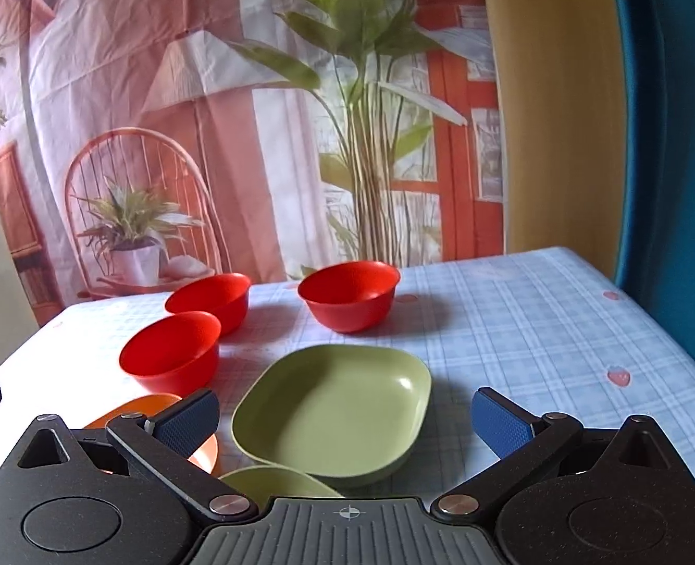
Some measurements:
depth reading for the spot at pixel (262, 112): 606 mm
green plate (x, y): (332, 425)
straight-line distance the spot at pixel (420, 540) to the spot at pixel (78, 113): 921 mm
